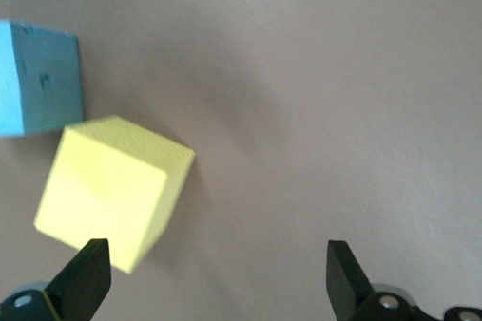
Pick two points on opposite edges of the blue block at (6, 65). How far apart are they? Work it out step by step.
Real size ≈ 6.1 cm
Edge pixels: (4, 20), (9, 134)
Size in pixels = √((9 − 4)² + (134 − 20)²) = 114 px
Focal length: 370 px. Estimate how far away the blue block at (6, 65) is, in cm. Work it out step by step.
Depth = focal length × real size / size in pixels = 370 × 6.1 / 114 = 19.8 cm
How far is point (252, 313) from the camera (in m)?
0.26
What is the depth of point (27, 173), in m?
0.27
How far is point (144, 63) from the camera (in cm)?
24.7
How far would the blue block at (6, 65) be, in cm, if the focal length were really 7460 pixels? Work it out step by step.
Depth = focal length × real size / size in pixels = 7460 × 6.1 / 114 = 399.2 cm
